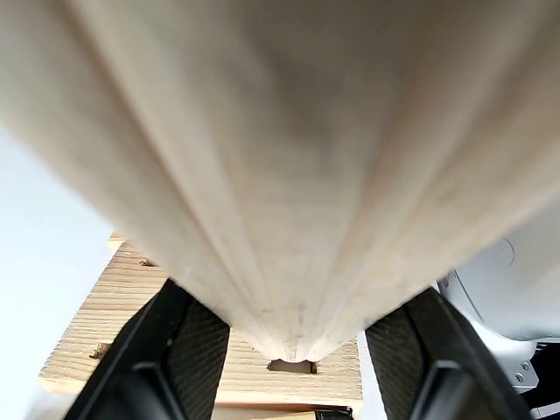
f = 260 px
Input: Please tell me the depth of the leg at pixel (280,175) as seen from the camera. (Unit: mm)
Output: Looks like 46 millimeters.
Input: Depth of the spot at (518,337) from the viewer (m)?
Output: I'd estimate 0.205 meters.
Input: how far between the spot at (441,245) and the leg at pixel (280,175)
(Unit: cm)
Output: Somewhere around 3.5 centimeters.
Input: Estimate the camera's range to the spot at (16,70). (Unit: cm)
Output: Maybe 8.1 centimeters.
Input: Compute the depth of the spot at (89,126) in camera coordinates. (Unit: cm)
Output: About 6.4 centimeters.
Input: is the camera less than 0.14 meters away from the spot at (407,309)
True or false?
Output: True
